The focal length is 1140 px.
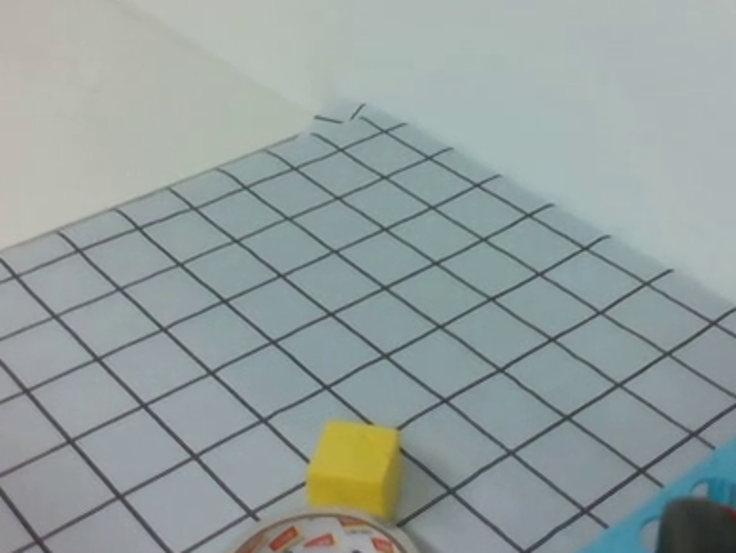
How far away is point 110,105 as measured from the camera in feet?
2.830

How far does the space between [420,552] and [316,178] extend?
0.321 m

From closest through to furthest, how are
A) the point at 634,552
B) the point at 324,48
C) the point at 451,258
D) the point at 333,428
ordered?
1. the point at 634,552
2. the point at 333,428
3. the point at 451,258
4. the point at 324,48

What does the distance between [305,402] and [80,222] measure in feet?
0.727

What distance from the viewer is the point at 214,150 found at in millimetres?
810

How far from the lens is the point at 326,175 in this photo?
76.3cm

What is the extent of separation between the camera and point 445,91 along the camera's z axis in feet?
2.431

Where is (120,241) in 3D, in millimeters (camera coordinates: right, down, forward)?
(-151, -21, 700)

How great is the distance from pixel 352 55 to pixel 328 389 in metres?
0.295

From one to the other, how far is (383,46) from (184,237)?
19.0cm

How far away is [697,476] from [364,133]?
41.3 cm

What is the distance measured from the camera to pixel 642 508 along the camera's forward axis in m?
0.460

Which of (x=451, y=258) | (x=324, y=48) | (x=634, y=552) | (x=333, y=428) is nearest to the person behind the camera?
(x=634, y=552)

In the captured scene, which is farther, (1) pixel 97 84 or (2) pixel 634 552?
(1) pixel 97 84

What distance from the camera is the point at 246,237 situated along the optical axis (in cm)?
70.6

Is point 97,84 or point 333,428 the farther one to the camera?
point 97,84

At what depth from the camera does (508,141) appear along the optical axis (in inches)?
28.12

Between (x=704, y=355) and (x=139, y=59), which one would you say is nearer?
(x=704, y=355)

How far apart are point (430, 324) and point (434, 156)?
17.7 cm

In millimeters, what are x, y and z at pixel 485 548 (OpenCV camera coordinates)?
(52, 121, 511)

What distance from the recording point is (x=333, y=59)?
32.09 inches

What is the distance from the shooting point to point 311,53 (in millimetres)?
831

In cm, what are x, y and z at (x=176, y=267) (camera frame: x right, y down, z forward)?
(-11.3, -0.5, 67.9)
